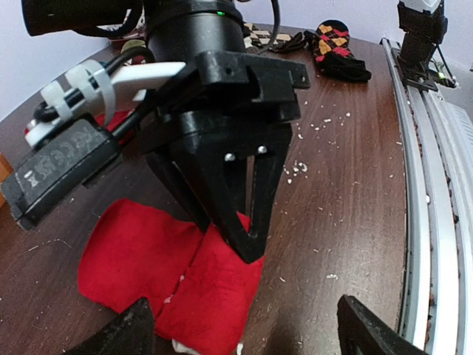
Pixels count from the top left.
The separation between the fingertips and the sock located at 335,61 measures 355 millimetres.
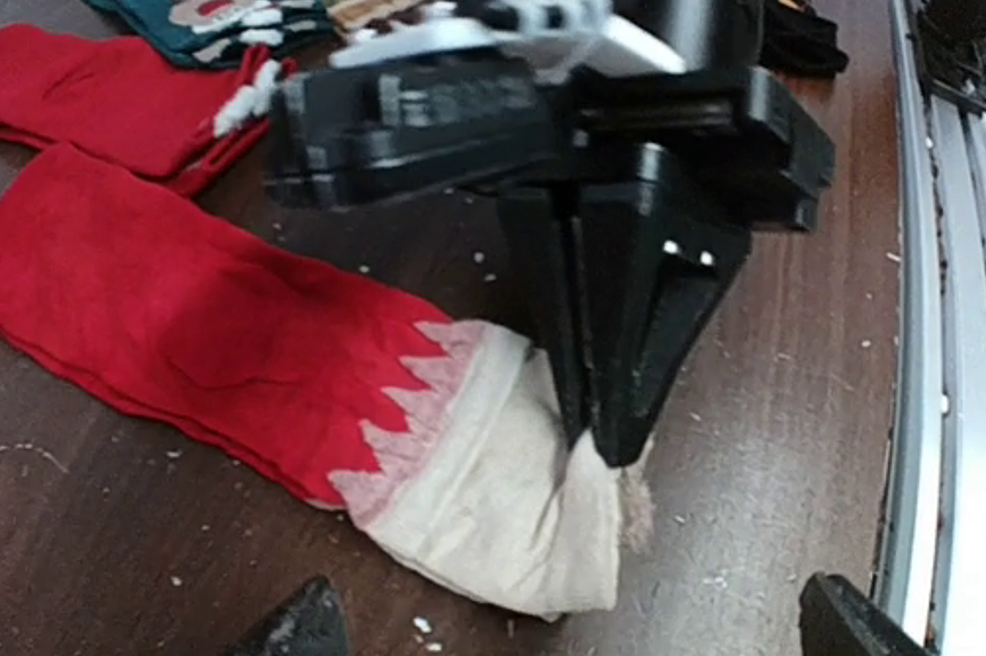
The separation between the fingertips and the red sock located at 208,331 measures 146 millimetres.
